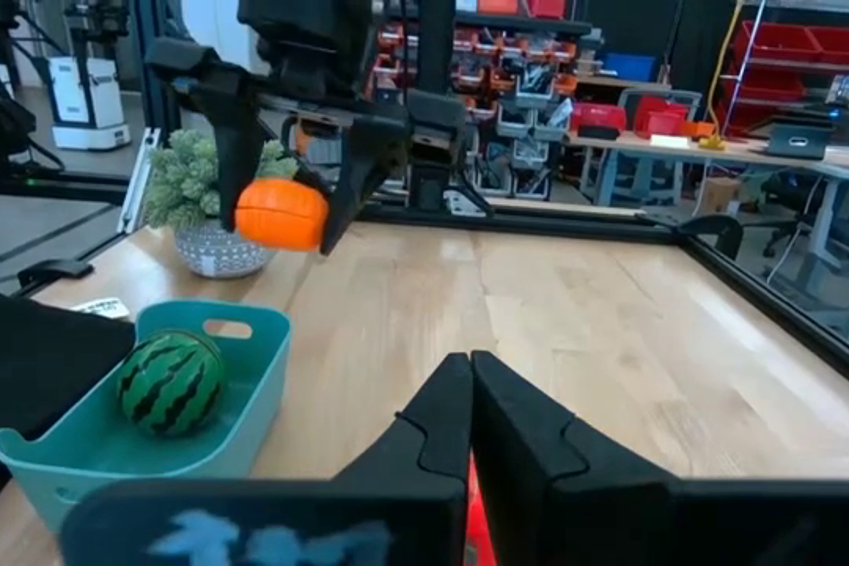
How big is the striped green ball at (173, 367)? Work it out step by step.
True size ≈ 6.0 cm
Opposite edges: (173, 330), (173, 436)
Size in the image = 436 - 330 = 106 px
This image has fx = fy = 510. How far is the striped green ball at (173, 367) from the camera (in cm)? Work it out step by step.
Distance from the camera = focal length × true size / size in the image = 510 × 6.0 / 106 = 28.9 cm
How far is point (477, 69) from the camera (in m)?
2.004
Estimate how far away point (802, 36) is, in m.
3.407
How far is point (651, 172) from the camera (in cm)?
265.3
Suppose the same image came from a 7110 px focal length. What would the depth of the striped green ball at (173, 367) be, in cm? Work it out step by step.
Distance from the camera = focal length × true size / size in the image = 7110 × 6.0 / 106 = 402.5 cm
